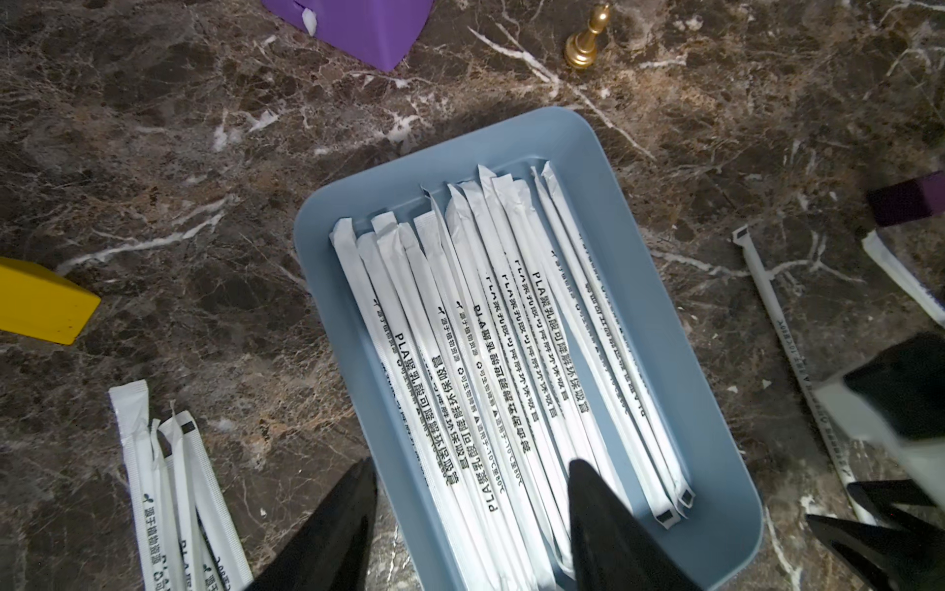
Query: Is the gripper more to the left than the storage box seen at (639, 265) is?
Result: yes
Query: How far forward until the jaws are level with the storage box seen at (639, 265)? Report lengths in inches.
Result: approximately 5.0 in
